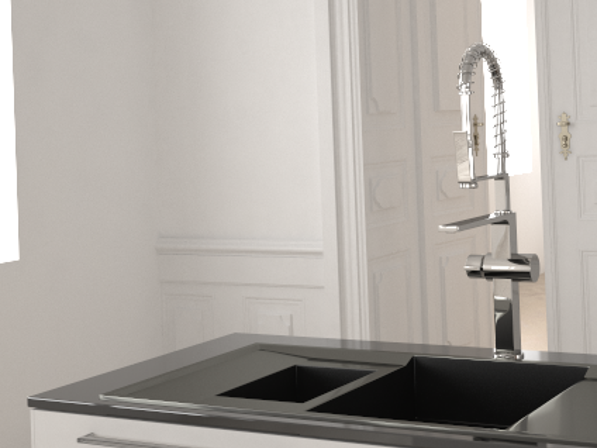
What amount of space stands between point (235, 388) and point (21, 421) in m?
2.95

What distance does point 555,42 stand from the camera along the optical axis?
522cm

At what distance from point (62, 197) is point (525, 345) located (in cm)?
304

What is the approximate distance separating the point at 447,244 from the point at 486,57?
366 cm

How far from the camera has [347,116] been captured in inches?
202

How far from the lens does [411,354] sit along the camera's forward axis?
7.74 feet

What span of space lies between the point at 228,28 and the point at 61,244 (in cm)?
117

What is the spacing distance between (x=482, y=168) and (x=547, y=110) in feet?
2.87

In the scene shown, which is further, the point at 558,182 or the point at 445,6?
the point at 445,6

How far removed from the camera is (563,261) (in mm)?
5304

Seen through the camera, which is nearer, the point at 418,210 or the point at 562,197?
the point at 562,197

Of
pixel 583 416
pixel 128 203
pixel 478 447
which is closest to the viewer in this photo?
pixel 478 447

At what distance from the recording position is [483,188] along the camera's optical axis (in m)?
6.11

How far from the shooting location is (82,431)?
212 cm

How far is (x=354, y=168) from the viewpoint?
202 inches

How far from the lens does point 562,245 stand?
530cm

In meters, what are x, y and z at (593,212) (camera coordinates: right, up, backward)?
(1.24, 0.05, -5.22)

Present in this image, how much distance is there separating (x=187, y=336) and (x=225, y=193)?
665 millimetres

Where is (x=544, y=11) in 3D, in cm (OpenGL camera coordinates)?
(105, 90, -522)

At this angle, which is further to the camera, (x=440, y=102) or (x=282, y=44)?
(x=440, y=102)

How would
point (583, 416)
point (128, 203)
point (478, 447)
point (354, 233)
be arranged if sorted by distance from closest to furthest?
point (478, 447) < point (583, 416) < point (354, 233) < point (128, 203)

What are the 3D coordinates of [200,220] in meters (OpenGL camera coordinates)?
(-0.43, 0.02, -5.57)

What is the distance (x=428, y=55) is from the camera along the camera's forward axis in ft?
18.6
